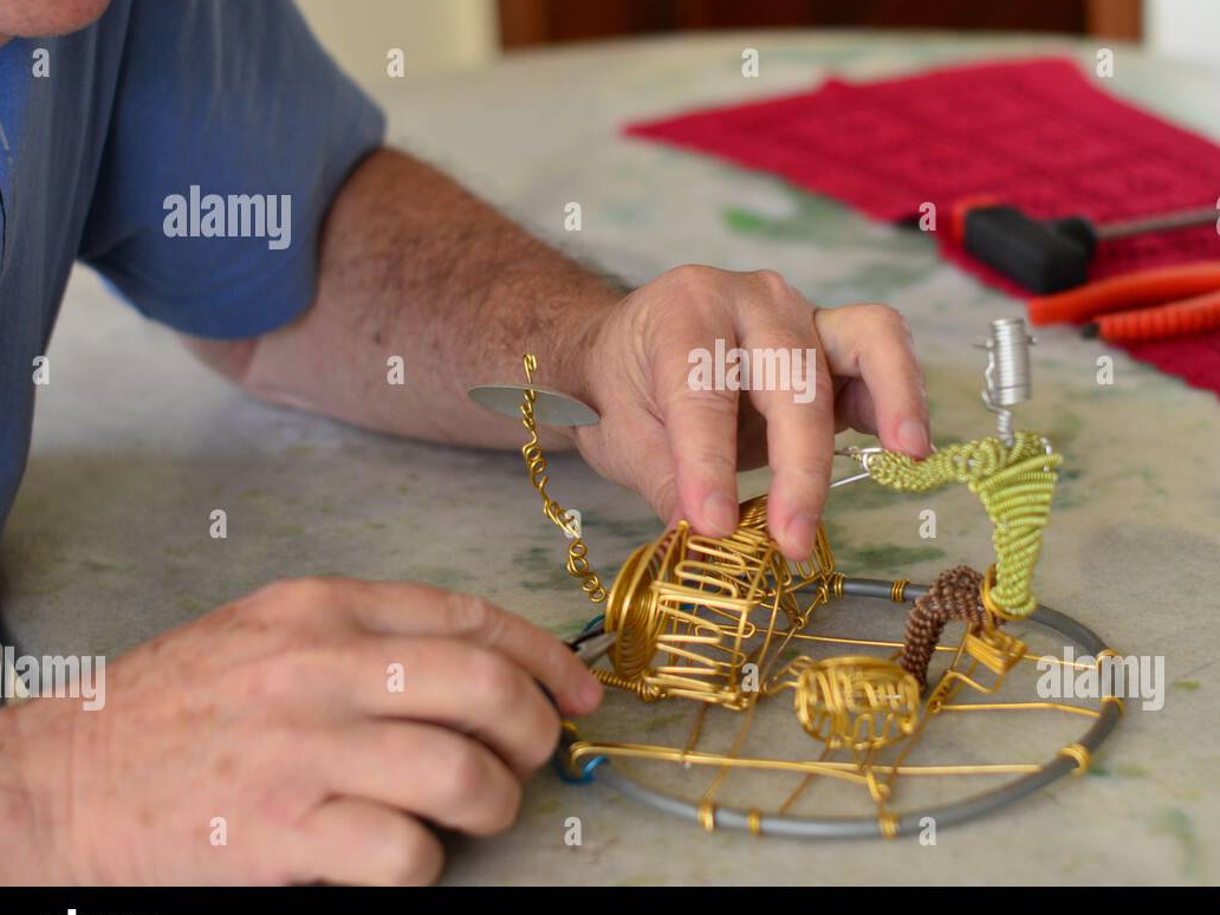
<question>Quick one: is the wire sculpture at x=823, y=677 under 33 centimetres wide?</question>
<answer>yes</answer>
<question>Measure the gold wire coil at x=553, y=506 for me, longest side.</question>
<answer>around 8.4 centimetres</answer>
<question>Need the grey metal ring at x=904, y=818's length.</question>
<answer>around 14.4 centimetres</answer>
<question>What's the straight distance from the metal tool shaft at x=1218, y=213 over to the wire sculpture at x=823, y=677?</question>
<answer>around 45.3 centimetres</answer>
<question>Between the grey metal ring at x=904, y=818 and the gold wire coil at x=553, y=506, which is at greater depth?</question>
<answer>the gold wire coil</answer>
